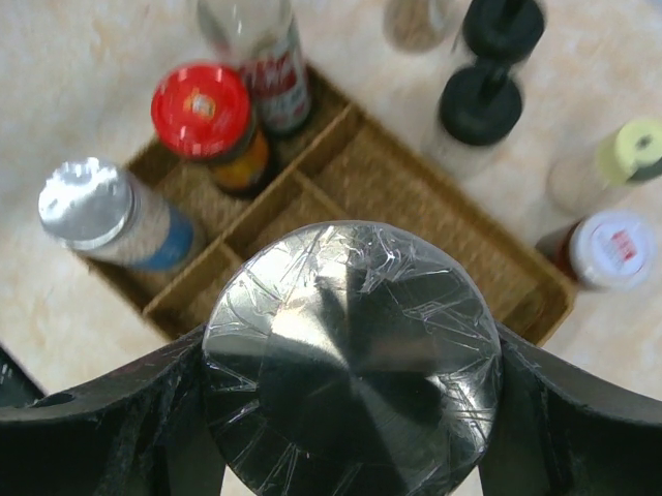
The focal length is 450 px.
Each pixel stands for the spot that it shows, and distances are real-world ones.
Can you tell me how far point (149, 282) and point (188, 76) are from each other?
205 mm

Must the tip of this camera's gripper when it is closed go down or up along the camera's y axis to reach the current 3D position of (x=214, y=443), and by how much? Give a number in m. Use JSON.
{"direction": "down", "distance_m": 0.026}

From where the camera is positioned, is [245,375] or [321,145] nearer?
[245,375]

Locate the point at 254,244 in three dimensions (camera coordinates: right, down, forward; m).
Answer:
(-0.071, -0.003, 0.432)

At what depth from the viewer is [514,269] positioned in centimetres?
41.1

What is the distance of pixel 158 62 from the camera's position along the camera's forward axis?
466mm

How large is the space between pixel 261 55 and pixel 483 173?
244mm

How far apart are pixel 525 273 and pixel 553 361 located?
340mm

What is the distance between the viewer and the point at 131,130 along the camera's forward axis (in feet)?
1.50

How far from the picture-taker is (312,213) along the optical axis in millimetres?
432

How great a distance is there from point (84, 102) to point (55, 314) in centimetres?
20.9

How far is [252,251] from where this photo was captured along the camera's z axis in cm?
43.0

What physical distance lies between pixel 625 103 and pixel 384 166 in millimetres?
259

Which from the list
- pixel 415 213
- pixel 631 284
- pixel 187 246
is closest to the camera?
pixel 631 284

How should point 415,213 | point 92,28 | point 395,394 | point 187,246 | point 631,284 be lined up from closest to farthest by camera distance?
point 395,394 < point 631,284 < point 187,246 < point 415,213 < point 92,28

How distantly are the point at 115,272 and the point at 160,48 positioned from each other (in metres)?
0.23

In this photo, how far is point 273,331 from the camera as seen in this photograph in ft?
0.33

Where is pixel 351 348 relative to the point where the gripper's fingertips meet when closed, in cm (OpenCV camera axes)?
(-0.4, 0.1, -5.1)

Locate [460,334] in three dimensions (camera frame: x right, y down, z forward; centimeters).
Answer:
(2.9, 1.9, 9.8)

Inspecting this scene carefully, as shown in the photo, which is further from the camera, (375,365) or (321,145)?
(321,145)

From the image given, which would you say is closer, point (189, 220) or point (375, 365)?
point (375, 365)

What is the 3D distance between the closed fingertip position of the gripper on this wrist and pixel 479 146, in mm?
241

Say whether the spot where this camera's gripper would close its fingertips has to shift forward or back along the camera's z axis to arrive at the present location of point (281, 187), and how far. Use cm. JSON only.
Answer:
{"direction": "forward", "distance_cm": 23.9}

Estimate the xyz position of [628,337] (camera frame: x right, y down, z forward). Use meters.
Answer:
(0.282, 0.085, 0.400)

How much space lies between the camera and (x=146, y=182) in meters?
0.42

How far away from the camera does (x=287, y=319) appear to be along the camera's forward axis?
10.1 cm

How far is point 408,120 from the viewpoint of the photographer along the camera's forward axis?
1.457 ft
